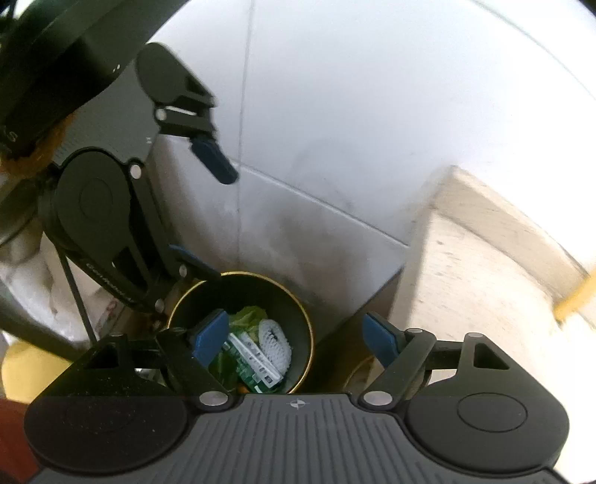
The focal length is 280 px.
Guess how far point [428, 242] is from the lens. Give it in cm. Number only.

23.1

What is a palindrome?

A palindrome is a word or phrase that reads the same forwards and backwards.

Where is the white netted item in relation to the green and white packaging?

Next to it

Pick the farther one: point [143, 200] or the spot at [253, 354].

spot at [253, 354]

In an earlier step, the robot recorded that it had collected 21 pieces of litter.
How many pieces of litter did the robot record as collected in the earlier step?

21 pieces

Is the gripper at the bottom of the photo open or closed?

Open

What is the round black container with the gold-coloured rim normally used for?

Holding rubbish

